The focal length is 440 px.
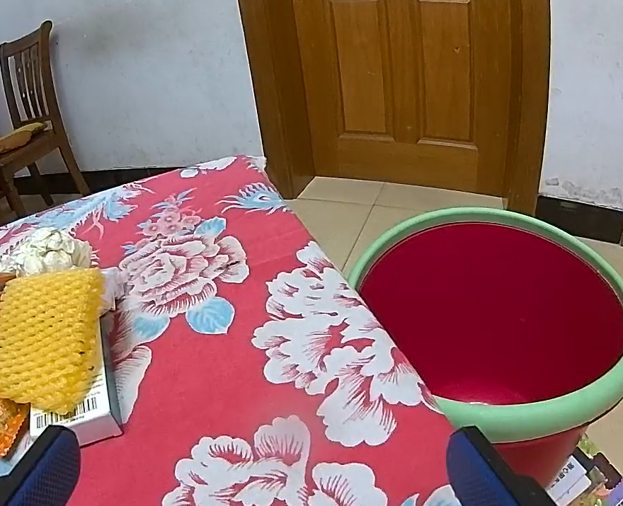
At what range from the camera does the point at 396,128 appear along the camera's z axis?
1.601 metres

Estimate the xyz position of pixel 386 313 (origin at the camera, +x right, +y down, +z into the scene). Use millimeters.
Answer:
(72, 57, 411)

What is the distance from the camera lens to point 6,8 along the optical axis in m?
1.512

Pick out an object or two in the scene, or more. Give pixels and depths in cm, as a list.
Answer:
- red bin [496, 323]: 44.0 cm
- white carton [93, 401]: 19.8 cm

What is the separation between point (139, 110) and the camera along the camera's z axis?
1674mm

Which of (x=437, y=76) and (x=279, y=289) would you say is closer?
(x=279, y=289)

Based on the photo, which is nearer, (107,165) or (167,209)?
(167,209)

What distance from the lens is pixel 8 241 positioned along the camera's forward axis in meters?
0.428

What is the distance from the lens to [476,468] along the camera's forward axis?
8.9cm

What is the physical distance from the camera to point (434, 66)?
1418 millimetres

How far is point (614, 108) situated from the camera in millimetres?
1060

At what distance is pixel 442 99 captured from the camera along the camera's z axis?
1.476 metres

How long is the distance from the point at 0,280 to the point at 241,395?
19.6 centimetres

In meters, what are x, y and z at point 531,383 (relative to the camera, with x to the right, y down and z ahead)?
(0.259, 0.143, 0.443)

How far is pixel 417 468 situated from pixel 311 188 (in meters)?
1.596

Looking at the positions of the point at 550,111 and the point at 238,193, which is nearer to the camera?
the point at 238,193

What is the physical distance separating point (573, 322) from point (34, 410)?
44.3cm

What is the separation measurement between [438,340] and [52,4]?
203.4 cm
